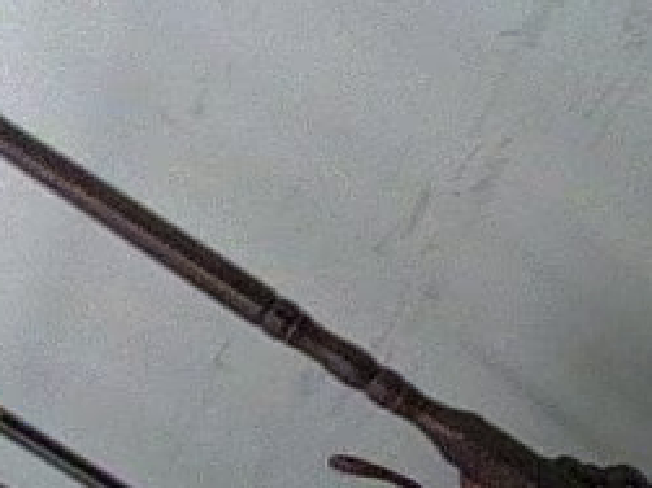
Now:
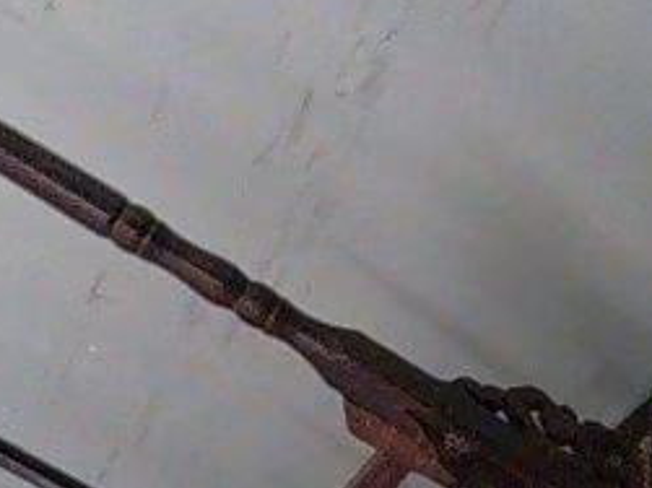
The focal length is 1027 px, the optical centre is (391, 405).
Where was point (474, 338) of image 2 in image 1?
[571, 414]
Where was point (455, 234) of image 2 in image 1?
[556, 320]
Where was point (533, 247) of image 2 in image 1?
[629, 333]
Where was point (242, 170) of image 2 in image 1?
[362, 257]
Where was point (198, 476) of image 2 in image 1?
out of view
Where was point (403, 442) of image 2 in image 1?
out of view
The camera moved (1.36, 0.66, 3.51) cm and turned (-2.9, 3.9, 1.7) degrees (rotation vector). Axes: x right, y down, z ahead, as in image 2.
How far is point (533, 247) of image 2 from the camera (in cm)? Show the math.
In image 1: (629, 333)
Lens distortion: small
Without the rotation = (629, 333) rotated by (2.9, -3.9, -1.7) degrees = (554, 276)
Parallax in y = 276 - 247 = 29 px
Pixels from centre = 276 - 405 = -129 px
Depth = (focal length * move down - pixels from centre * move ahead) / parallax = (1027 * 0.66 - (-129) * 3.51) / 29 = (677.82 - (-452.79)) / 29 = 1130.61 / 29 = 39.0 cm
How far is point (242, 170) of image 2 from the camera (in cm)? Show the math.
In image 1: (362, 257)
Lens distortion: small
Without the rotation = (362, 257) rotated by (2.9, -3.9, -1.7) degrees = (286, 205)
Parallax in x = 286 - 242 = 44 px
Pixels from centre = 286 - 391 = -105 px
Depth = (focal length * move right - pixels from centre * move ahead) / parallax = (1027 * 1.36 - (-105) * 3.51) / 44 = (1396.72 - (-368.55)) / 44 = 1765.27 / 44 = 40.1 cm
